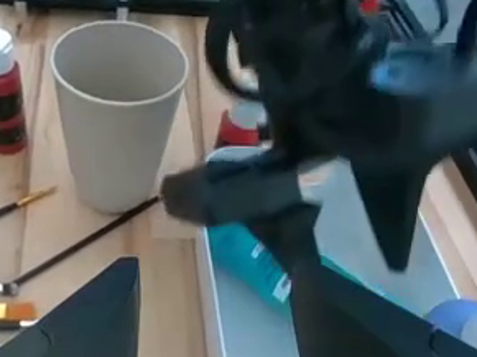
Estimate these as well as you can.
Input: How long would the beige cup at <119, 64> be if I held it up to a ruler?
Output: 12.7 centimeters
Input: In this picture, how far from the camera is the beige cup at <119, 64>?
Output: 37.2 centimeters
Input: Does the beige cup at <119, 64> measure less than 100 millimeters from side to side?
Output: yes
